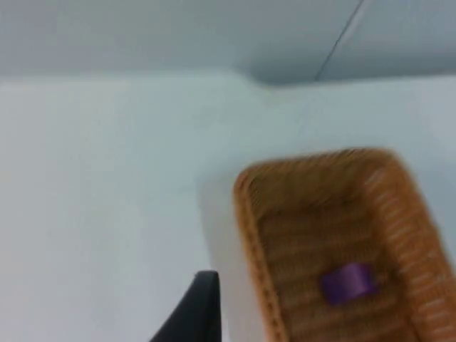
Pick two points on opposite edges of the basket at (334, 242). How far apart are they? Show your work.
Real size ≈ 20.4 cm
Edges: (244, 245), (442, 245)
Apparent size = 442 - 244 = 198 px
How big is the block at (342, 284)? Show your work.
Real size ≈ 5.4 cm
Edges: (323, 292), (371, 273)
Apparent size = sqrt((371 - 323)^2 + (292 - 273)^2) = 52 px
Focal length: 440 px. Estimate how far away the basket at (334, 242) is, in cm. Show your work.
Distance from the camera = focal length * real size / apparent size = 440 * 20.4 / 198 = 45.3 cm
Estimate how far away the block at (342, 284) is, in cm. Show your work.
Distance from the camera = focal length * real size / apparent size = 440 * 5.4 / 52 = 45.7 cm
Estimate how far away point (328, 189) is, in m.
0.504
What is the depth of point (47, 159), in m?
0.464
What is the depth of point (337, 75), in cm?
66.9
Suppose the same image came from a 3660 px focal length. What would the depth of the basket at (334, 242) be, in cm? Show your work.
Distance from the camera = focal length * real size / apparent size = 3660 * 20.4 / 198 = 377.1 cm
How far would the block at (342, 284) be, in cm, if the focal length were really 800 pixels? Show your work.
Distance from the camera = focal length * real size / apparent size = 800 * 5.4 / 52 = 83.1 cm
